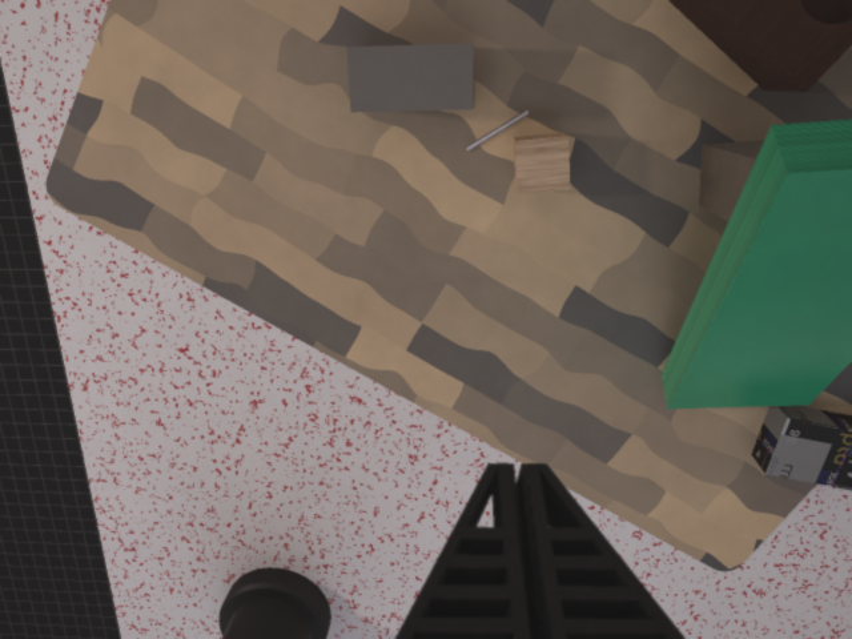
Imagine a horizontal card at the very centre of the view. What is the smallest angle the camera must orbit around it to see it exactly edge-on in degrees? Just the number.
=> 70
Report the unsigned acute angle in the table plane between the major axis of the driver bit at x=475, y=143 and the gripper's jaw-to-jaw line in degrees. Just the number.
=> 33
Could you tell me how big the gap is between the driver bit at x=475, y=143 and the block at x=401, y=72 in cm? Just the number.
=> 1.8
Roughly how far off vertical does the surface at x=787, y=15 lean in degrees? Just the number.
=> 90
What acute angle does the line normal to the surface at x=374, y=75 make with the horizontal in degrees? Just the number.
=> 90
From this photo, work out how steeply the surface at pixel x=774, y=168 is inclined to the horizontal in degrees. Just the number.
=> 90
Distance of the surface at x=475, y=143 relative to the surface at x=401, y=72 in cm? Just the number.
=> 7.5
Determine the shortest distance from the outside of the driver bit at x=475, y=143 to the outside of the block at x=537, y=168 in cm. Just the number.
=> 0.7
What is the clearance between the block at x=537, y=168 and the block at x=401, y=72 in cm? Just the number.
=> 3.1
